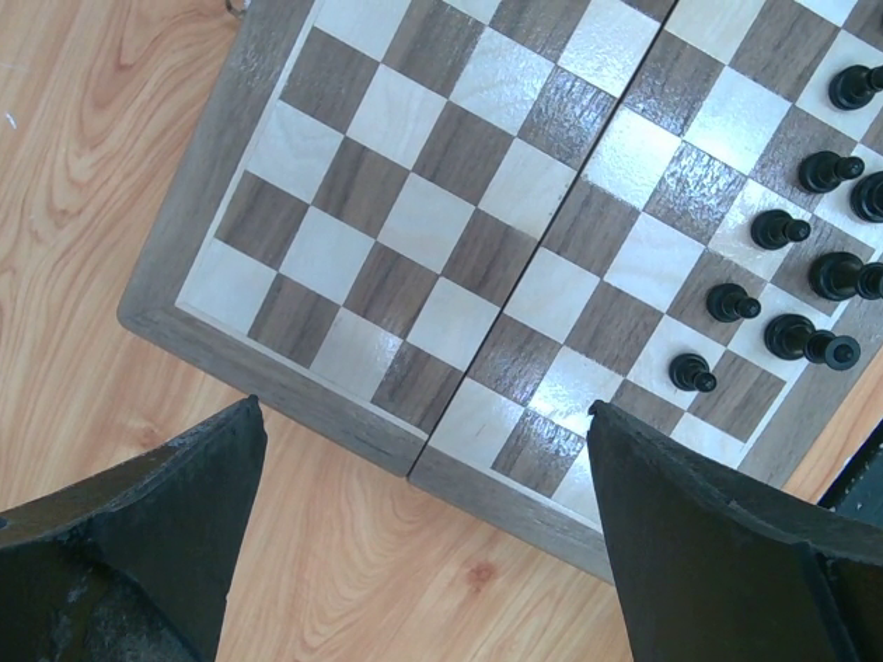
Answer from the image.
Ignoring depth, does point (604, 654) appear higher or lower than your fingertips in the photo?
lower

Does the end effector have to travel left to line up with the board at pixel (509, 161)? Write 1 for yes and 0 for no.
0

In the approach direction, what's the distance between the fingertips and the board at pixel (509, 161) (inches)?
4.9 in

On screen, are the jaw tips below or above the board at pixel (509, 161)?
below

